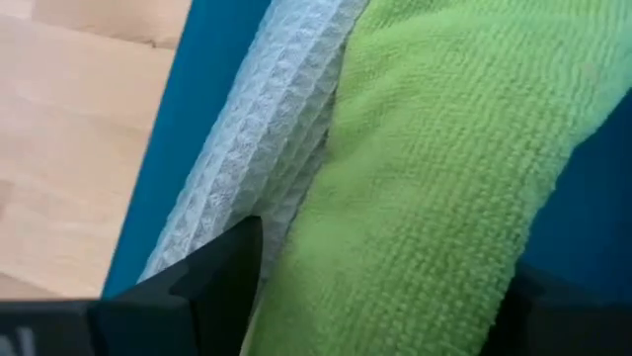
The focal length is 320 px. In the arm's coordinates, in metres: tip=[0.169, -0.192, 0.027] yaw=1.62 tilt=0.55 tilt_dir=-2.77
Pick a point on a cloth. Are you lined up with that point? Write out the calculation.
Cloth: pixel (260, 158)
Spot straight below the gripper: (353, 232)
Error right in the picture ≈ -0.024 m
Error up in the picture ≈ 0.022 m
Picture right, in the arm's axes = (cos(yaw), sin(yaw)) = (cos(1.62), sin(1.62)) = (-0.049, 0.999)
Picture up, in the arm's axes = (-sin(yaw), cos(yaw)) = (-0.999, -0.049)
Move = error right × picture right + error up × picture up = -0.024 × (-0.049, 0.999) + 0.022 × (-0.999, -0.049) = (-0.021, -0.025) m
Goal = tip + move = (0.169, -0.192) + (-0.021, -0.025) = (0.148, -0.217) m
Length of the move = √((-0.021)² + (-0.025)²) = 0.033 m
Lined up (within 0.02 m)? 0.033 ≥ 0.02, so no
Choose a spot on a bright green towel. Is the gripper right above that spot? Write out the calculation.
Bright green towel: pixel (484, 80)
Spot straight below the gripper: (353, 232)
Error right in the picture ≈ 0.036 m
Error up in the picture ≈ 0.034 m
Picture right, in the arm's axes = (cos(yaw), sin(yaw)) = (cos(1.62), sin(1.62)) = (-0.049, 0.999)
Picture up, in the arm's axes = (-sin(yaw), cos(yaw)) = (-0.999, -0.049)
Move = error right × picture right + error up × picture up = 0.036 × (-0.049, 0.999) + 0.034 × (-0.999, -0.049) = (-0.036, 0.034) m
Goal = tip + move = (0.169, -0.192) + (-0.036, 0.034) = (0.133, -0.158) m
Length of the move = √((-0.036)² + 0.034²) = 0.050 m
Lined up (within 0.02 m)? 0.050 ≥ 0.02, so no
